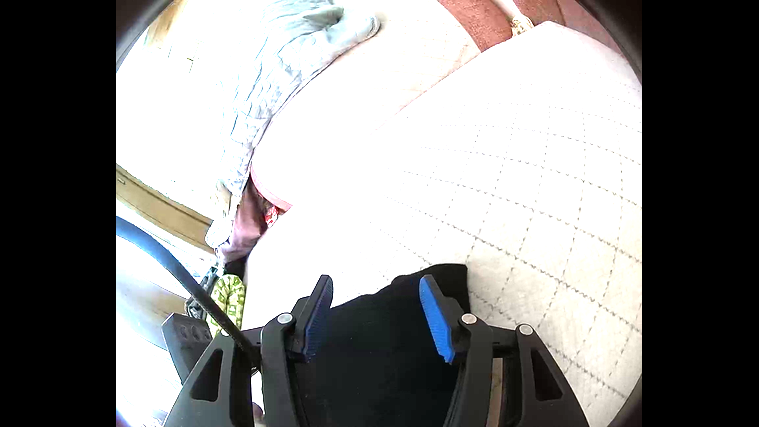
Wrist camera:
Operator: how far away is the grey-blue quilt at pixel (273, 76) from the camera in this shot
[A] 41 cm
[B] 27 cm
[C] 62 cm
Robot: B
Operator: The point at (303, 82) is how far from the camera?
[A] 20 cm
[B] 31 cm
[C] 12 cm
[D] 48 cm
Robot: B
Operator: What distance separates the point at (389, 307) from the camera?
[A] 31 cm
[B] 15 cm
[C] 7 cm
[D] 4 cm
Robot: B
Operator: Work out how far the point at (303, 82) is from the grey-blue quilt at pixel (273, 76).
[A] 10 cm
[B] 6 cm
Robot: B
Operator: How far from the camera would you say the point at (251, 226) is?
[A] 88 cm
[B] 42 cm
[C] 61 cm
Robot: C
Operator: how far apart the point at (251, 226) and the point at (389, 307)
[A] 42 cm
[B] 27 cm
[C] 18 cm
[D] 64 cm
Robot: D
